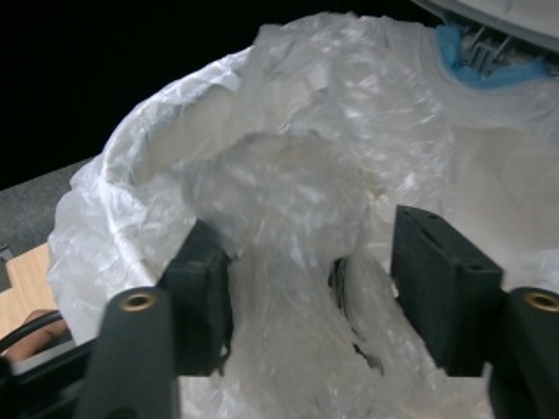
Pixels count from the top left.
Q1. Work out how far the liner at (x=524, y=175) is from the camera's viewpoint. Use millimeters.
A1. 195

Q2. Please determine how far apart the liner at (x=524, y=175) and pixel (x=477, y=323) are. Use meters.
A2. 0.155

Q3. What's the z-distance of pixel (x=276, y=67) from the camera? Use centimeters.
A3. 20.4

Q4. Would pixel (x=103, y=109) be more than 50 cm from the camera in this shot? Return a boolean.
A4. true

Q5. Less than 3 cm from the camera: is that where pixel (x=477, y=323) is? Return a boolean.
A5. false

